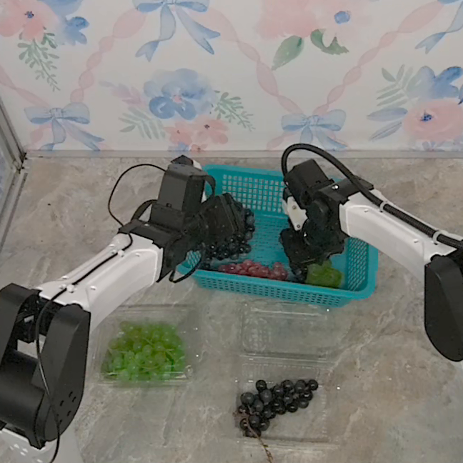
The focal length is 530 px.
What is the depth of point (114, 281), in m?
0.578
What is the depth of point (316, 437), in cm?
84.4
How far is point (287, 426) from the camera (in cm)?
85.6
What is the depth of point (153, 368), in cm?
85.6
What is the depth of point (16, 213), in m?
1.132
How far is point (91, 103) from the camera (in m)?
1.158
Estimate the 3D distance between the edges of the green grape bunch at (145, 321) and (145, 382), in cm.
9.7
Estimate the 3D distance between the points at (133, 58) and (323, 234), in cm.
53.5
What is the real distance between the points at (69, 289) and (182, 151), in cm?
75.8
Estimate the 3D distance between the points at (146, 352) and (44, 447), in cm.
34.6
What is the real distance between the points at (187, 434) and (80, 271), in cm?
40.9
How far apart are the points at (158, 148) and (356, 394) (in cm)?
69.8
